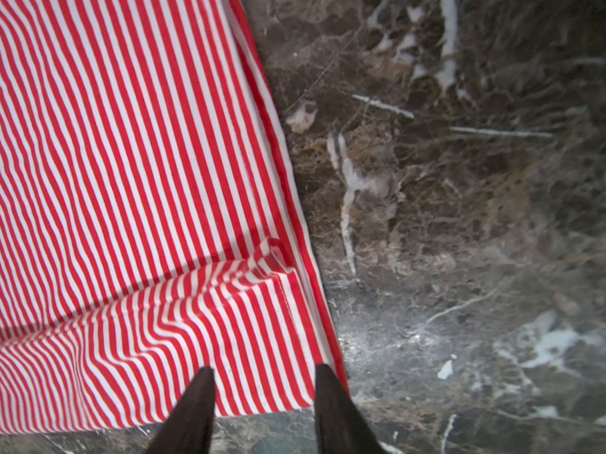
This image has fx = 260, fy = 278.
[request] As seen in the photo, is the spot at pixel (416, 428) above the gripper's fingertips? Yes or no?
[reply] No.
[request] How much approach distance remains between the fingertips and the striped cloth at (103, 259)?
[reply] Close to 0.094 meters.
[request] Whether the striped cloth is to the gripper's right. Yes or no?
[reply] no
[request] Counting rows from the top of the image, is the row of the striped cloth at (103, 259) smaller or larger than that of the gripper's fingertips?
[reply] The row number is smaller for the striped cloth at (103, 259).
